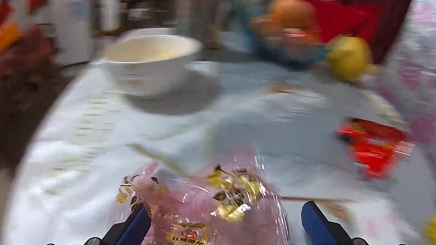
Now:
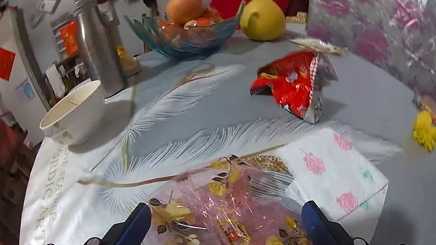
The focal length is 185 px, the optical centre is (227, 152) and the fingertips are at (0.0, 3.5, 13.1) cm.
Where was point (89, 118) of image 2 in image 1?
[170, 77]
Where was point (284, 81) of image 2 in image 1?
[366, 141]
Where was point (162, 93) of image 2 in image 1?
[253, 89]
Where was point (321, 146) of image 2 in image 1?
[377, 214]
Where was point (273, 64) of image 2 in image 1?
[364, 121]
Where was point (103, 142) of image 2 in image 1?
[174, 112]
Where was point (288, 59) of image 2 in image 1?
[380, 126]
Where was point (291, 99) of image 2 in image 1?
[367, 161]
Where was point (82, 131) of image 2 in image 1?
[156, 88]
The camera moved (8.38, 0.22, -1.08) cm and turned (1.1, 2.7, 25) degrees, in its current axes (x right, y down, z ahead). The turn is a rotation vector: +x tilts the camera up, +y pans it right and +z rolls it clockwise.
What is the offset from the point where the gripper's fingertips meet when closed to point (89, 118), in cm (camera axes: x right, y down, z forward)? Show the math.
Match in image 1: (170, 77)
Lens distortion: too large to triangulate
Depth by eye ≈ 18.9 cm
Right of the camera ≈ -18.0 cm
Down from the camera ≈ -4.5 cm
From the fingertips = (right, down, depth) - fingertips = (-18.0, -4.5, 18.9) - (0.0, 3.5, 13.1) = (-18.0, -8.0, 5.8) cm
Between the fingers? no
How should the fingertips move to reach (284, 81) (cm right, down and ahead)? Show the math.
Match in image 1: (366, 141)
Lens distortion: too large to triangulate
Depth by eye ≈ 20.0 cm
Right of the camera ≈ 6.7 cm
Down from the camera ≈ -8.3 cm
From the fingertips = (right, down, depth) - fingertips = (6.7, -8.3, 20.0) - (0.0, 3.5, 13.1) = (6.7, -11.8, 6.9) cm
Between the fingers? no
